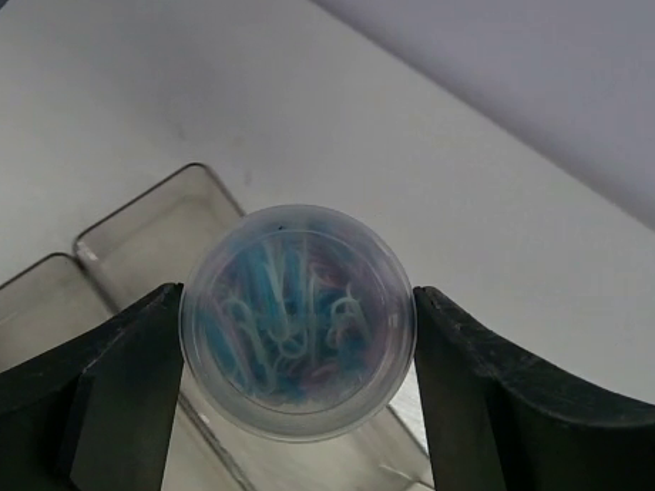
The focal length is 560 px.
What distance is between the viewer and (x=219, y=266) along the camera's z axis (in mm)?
148

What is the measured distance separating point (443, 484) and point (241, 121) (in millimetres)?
283

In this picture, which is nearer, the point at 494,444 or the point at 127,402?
the point at 494,444

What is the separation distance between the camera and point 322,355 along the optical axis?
0.484ft

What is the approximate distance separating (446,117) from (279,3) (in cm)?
13.9

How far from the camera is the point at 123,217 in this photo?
0.298m

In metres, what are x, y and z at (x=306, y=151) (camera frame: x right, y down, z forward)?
(-0.013, -0.061, 0.361)

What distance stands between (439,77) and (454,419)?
33.4 cm

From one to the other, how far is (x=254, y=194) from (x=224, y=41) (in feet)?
0.344

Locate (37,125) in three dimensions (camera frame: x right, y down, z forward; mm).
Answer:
(-171, -70, 323)

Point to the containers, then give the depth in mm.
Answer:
[140, 235], 324 mm

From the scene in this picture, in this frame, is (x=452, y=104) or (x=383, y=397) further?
(x=452, y=104)

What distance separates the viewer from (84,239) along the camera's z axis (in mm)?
271

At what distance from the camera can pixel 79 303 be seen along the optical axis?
0.310m

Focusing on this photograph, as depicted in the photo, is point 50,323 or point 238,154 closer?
point 50,323

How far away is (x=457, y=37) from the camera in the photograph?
1.171ft

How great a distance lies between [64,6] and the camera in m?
0.340

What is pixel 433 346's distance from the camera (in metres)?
0.122
